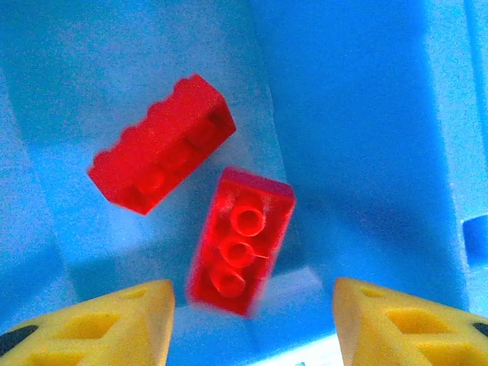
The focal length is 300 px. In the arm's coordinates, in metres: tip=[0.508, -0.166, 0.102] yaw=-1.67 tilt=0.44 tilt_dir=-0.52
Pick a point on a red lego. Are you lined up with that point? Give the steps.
Red lego: pixel (156, 152)
Where the gripper would land: (237, 263)
Offset right in the picture ~ -0.032 m
Offset up in the picture ~ 0.046 m
Picture right, in the arm's axes = (cos(yaw), sin(yaw)) = (cos(-1.67), sin(-1.67)) = (-0.099, -0.995)
Picture up, in the arm's axes = (-sin(yaw), cos(yaw)) = (0.995, -0.099)
Move = offset right * picture right + offset up * picture up = -0.032 * (-0.099, -0.995) + 0.046 * (0.995, -0.099) = (0.049, 0.027) m
Goal = tip + move = (0.508, -0.166) + (0.049, 0.027) = (0.557, -0.139) m
Length of the move = sqrt(0.049**2 + 0.027**2) = 0.056 m
Lined up (within 0.02 m)? 0.056 >= 0.02, so no
